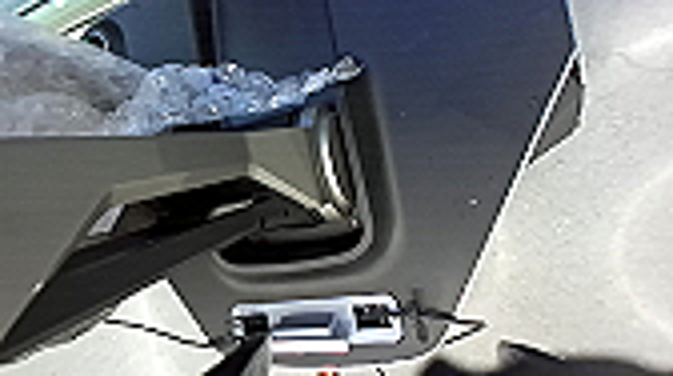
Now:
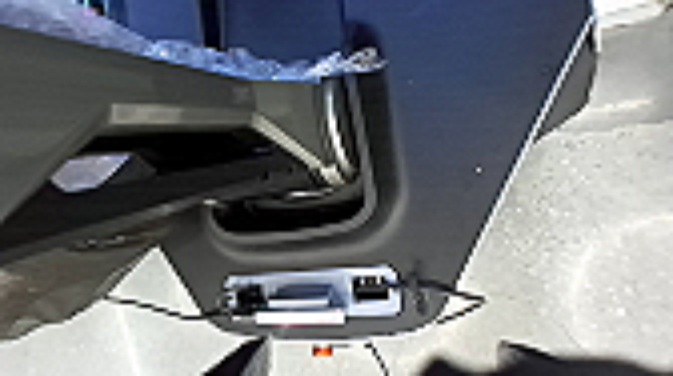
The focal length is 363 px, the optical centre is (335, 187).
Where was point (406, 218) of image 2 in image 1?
[404, 247]
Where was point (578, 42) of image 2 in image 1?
[564, 75]
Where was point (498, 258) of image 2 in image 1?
[501, 271]
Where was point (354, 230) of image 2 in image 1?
[351, 261]
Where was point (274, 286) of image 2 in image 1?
[278, 314]
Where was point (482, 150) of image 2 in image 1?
[476, 181]
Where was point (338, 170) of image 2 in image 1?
[334, 206]
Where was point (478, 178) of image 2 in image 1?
[474, 209]
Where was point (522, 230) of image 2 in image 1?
[524, 243]
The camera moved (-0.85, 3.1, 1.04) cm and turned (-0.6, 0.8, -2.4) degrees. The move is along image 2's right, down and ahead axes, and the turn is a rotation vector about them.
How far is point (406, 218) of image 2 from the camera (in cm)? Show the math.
Same point in image 1: (404, 247)
Lens distortion: small
With the camera's turn undone = (404, 247) rotated by (0.6, -0.8, 2.4) degrees = (396, 246)
Disparity in y = 246 - 218 = 28 px
Pixels from centre = 246 - 187 = 59 px
Depth = (focal length · move down - pixels from centre · move ahead) / disparity = (363 · 3.1 - 59 · 1.04) / 28 = (1125.3 - 61.36) / 28 = 1063.94 / 28 = 38.0 cm
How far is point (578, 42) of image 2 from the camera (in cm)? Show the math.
Same point in image 1: (564, 75)
Lens distortion: small
With the camera's turn undone = (564, 75) rotated by (0.6, -0.8, 2.4) degrees = (562, 81)
Disparity in y = 81 - 42 = 39 px
Pixels from centre = 81 - 187 = -106 px
Depth = (focal length · move down - pixels from centre · move ahead) / disparity = (363 · 3.1 - (-106) · 1.04) / 39 = (1125.3 - (-110.24)) / 39 = 1235.54 / 39 = 31.7 cm
